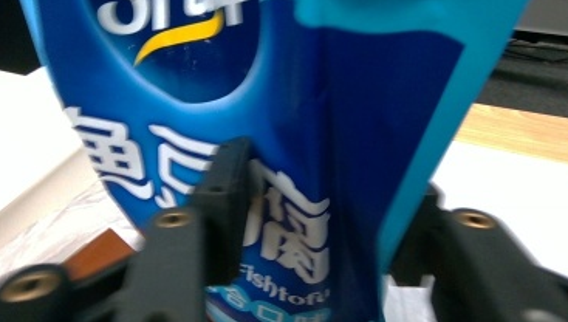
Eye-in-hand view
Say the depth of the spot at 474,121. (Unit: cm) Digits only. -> 36
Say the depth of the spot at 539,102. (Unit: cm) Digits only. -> 134
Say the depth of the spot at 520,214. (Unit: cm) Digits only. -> 26
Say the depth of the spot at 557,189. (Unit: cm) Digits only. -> 27
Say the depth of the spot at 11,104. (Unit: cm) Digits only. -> 37
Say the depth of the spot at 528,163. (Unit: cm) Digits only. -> 30
